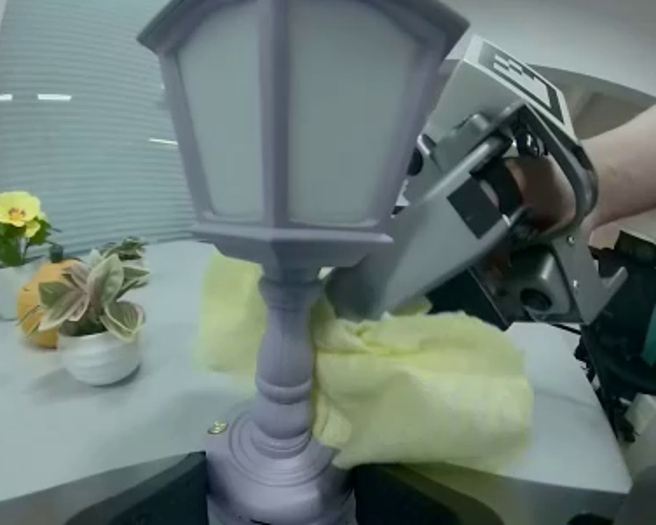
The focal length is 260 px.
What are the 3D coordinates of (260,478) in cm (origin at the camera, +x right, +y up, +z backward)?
(-2.2, -7.7, -7.2)

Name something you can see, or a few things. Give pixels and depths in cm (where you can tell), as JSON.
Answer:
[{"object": "grey table", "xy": [20, 442]}, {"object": "lavender lantern lamp", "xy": [293, 222], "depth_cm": 5.1}]

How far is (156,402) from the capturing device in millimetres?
125

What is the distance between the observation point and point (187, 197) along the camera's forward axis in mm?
866

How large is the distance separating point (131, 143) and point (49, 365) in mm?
788

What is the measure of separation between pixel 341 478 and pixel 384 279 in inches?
3.51

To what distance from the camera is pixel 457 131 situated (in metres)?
0.133

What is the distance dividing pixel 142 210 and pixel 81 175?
21.6cm

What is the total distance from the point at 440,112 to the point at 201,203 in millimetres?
149

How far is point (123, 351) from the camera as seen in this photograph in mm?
127

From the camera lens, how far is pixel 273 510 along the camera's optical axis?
0.212ft

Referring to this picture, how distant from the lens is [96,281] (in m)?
0.127

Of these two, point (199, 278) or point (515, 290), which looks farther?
point (199, 278)

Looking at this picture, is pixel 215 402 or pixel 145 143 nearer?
pixel 215 402

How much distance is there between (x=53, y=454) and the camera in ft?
0.216

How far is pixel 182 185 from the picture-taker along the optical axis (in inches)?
33.07

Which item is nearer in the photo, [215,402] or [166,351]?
[215,402]

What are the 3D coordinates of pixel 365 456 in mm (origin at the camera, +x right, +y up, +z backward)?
(16, -69, -80)
